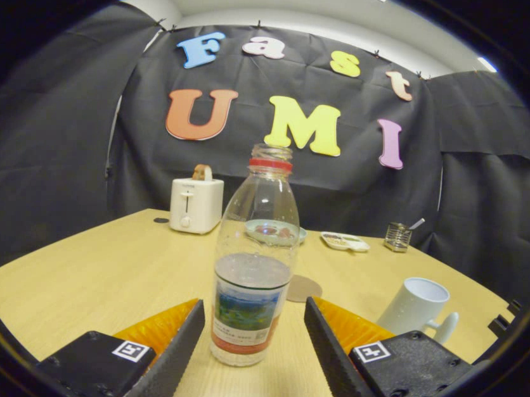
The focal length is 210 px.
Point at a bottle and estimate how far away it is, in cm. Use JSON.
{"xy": [258, 232], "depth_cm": 12.9}
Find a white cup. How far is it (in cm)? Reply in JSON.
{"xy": [411, 313], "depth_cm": 16.2}
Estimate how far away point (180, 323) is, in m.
0.107
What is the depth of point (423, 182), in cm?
88.0
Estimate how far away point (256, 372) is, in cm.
15.7
